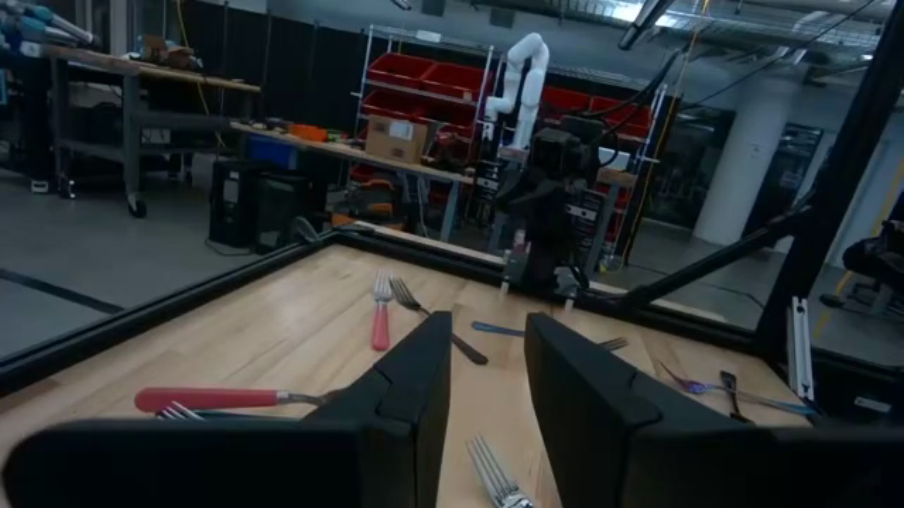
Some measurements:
lateral correction for the red handle at <156, 400>: 0.23 m left.
the red handle at <156, 400> ahead of fingertips along the gripper's pointing direction: 0.18 m.
